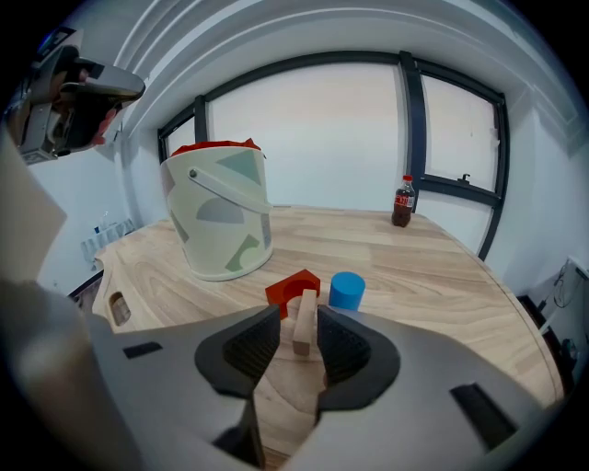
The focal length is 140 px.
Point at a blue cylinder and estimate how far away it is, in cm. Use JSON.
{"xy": [346, 290], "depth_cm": 10.6}
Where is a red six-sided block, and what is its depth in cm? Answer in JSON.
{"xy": [293, 286], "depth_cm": 16.6}
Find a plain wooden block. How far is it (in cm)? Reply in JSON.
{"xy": [302, 321], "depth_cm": 11.5}
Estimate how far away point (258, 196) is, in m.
0.205
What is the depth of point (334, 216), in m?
0.503
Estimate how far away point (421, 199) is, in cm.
72.9
